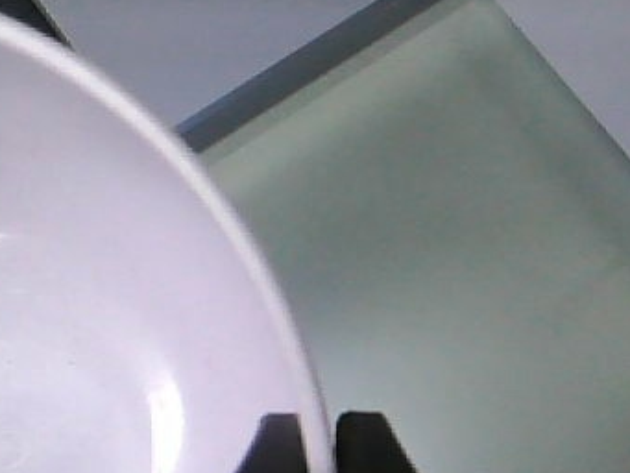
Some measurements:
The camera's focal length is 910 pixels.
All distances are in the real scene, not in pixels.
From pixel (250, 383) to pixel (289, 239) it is 107.8 centimeters.
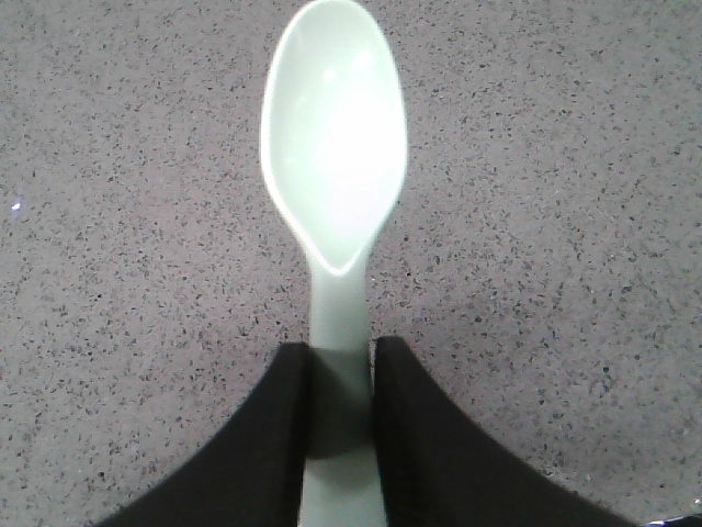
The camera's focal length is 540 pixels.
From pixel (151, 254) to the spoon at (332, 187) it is 20.5 centimeters.
